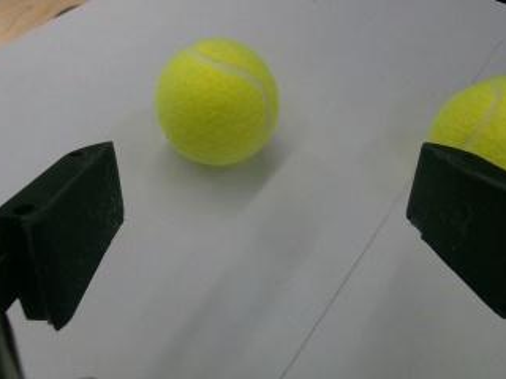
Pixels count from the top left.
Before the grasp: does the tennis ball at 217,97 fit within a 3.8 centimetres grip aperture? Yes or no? no
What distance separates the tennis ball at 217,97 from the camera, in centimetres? 15.8 centimetres
